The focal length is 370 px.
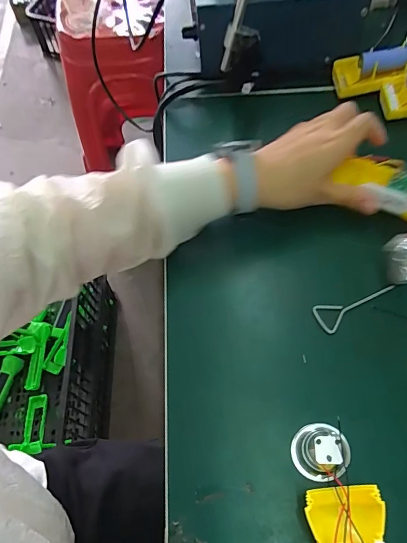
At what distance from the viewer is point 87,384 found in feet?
2.932

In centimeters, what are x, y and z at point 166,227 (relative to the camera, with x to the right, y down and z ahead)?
(-2.9, -2.7, 33.2)

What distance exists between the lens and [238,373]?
0.296m

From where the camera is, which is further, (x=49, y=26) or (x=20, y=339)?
(x=49, y=26)

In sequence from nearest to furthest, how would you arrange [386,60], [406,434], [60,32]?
[406,434]
[386,60]
[60,32]

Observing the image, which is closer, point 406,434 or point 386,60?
point 406,434

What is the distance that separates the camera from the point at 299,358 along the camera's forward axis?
11.86 inches

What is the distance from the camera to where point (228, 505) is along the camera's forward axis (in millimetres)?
233

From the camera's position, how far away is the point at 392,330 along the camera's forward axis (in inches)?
12.29

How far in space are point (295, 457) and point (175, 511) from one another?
0.327ft

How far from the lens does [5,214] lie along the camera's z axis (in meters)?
0.293

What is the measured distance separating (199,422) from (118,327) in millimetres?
926

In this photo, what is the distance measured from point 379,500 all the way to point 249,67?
0.449 m

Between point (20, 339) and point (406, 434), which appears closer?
point (406, 434)

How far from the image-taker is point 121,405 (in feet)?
3.289

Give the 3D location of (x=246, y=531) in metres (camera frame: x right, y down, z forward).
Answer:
(0.031, 0.189, 0.222)

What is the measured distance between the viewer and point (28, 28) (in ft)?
6.550

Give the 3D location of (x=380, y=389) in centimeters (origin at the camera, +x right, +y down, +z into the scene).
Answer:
(14.5, 9.9, 27.8)

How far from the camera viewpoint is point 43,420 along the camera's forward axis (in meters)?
0.834

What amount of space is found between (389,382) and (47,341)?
2.879ft

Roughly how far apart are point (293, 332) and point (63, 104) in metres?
1.802

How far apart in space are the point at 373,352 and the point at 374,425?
6.3 centimetres

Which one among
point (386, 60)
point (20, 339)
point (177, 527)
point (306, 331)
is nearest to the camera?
point (177, 527)
